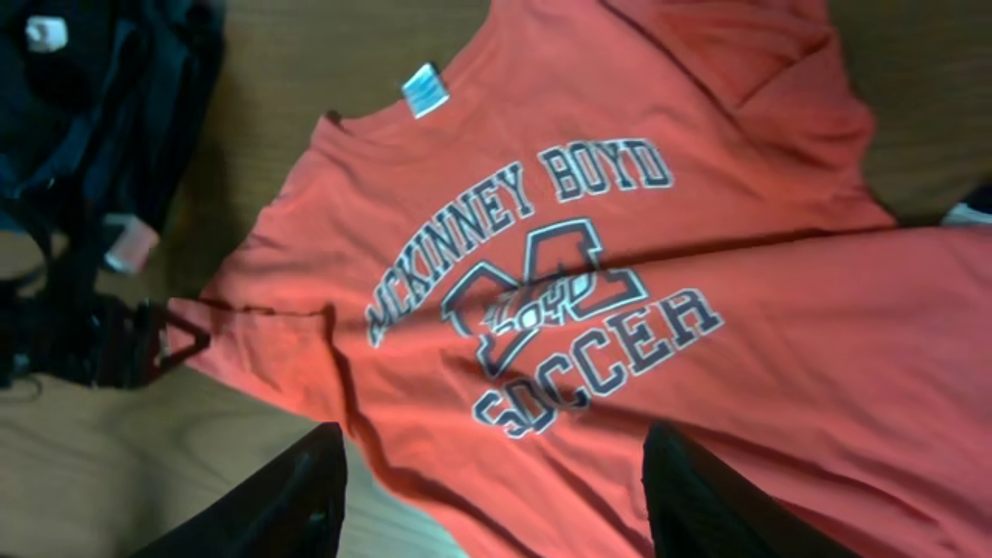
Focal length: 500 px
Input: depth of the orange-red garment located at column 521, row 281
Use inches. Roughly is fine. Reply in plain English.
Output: The orange-red garment located at column 521, row 281 lies at roughly 16 in from the camera.
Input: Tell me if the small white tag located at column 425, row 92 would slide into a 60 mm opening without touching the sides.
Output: yes
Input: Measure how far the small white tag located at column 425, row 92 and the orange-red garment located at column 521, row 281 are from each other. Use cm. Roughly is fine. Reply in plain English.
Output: The small white tag located at column 425, row 92 and the orange-red garment located at column 521, row 281 sit about 19 cm from each other.
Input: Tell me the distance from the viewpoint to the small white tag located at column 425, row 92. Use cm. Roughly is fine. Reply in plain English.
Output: Seen from the camera, the small white tag located at column 425, row 92 lies at a depth of 44 cm.
